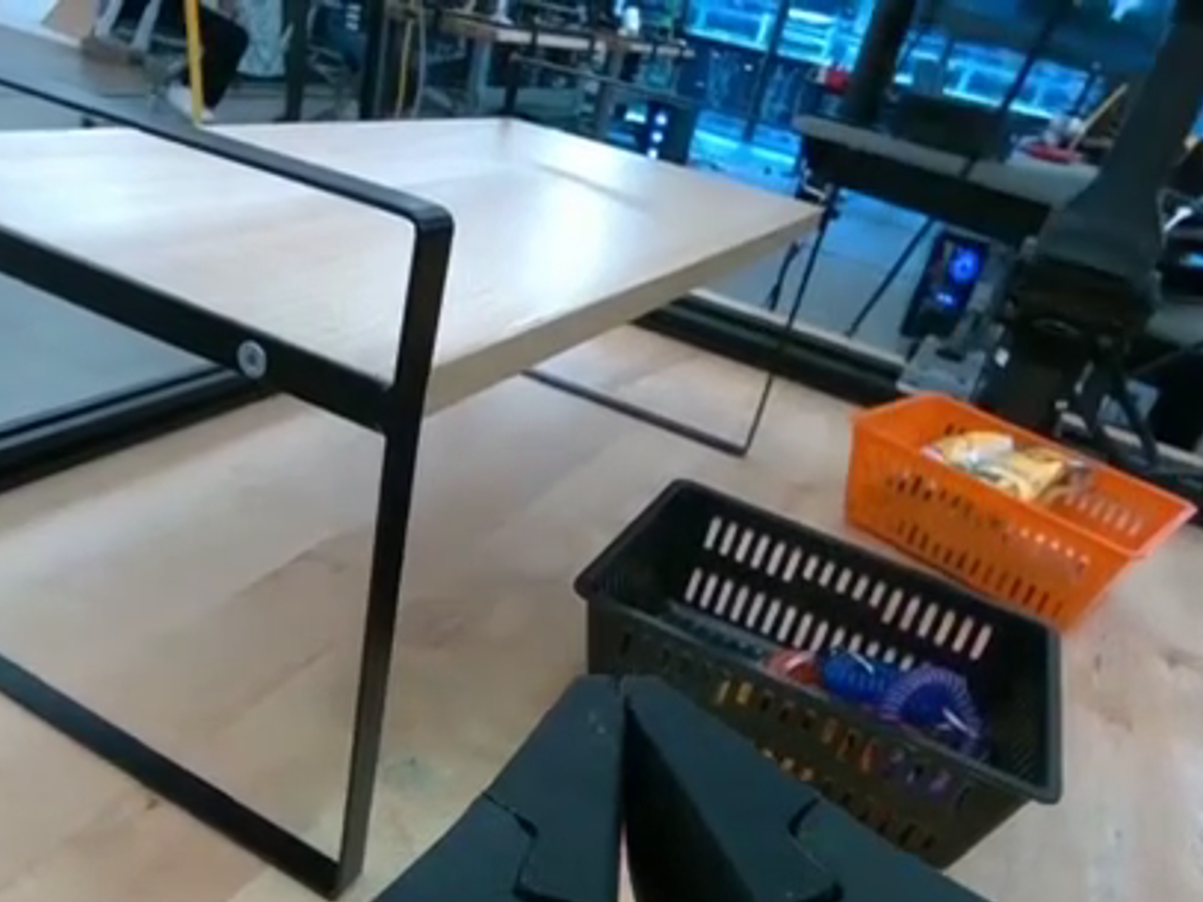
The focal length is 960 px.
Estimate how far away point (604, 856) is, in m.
0.066
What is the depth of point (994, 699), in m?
0.366
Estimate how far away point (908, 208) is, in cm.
110.1
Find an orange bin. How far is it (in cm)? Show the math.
Location: (1038, 551)
Endpoints: (856, 446), (1124, 563)
Span in the image = sqrt((1124 - 856)^2 + (563 - 446)^2) = 292 px
Real span: about 13.9 cm
Depth = focal length * real span / span in the image = 960 * 13.9 / 292 = 45.7 cm
